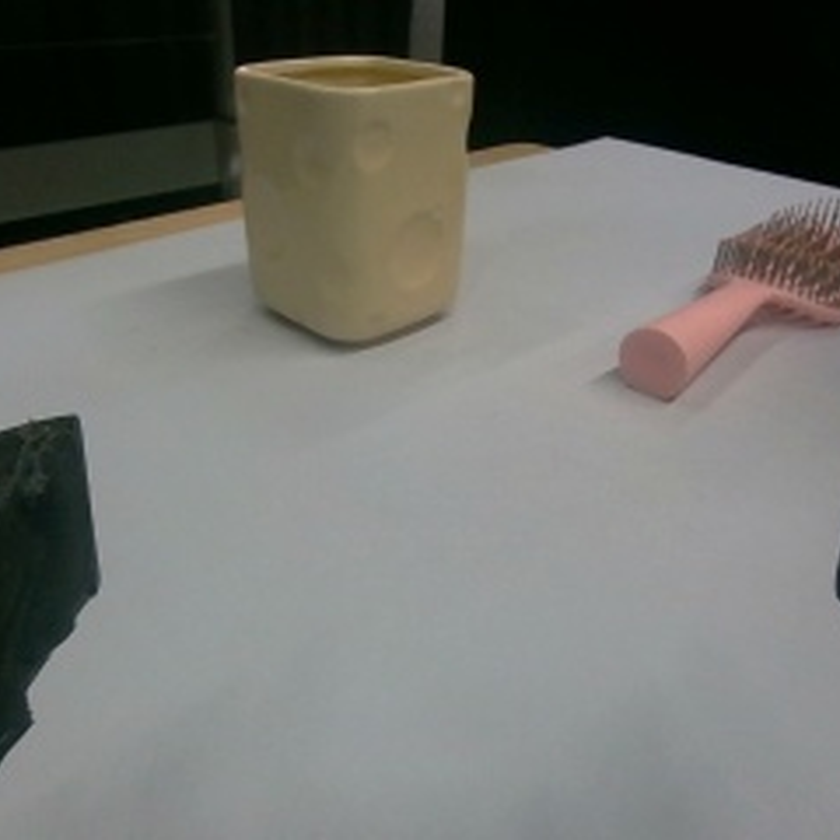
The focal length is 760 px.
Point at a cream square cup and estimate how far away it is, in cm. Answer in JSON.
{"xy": [351, 120], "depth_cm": 28.6}
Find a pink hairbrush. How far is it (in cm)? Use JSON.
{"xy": [799, 267], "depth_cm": 37.4}
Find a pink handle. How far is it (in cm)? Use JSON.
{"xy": [666, 351], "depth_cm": 30.3}
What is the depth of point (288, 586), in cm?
21.8
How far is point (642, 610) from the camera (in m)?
0.21
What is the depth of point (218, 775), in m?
0.17
